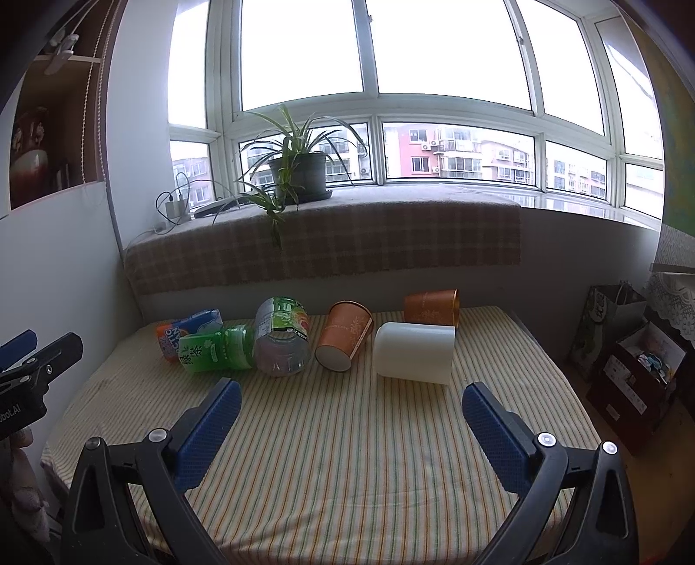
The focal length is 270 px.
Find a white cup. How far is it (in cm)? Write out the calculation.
Location: (413, 352)
Edges: (409, 379), (416, 323)
Span in pixels = sqrt((416 - 409)^2 + (379 - 323)^2) = 56 px
True span: about 6.9 cm
Distance from the camera = focal length * true span / span in pixels = 270 * 6.9 / 56 = 33.3 cm
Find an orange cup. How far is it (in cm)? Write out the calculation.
Location: (348, 324)
Edges: (326, 367), (358, 304)
Span in pixels = sqrt((358 - 326)^2 + (367 - 304)^2) = 71 px
True span: about 10.4 cm
Distance from the camera = focal length * true span / span in pixels = 270 * 10.4 / 71 = 39.5 cm
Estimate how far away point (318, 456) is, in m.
0.245
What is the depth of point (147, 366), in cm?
38.3
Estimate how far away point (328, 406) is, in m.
0.310
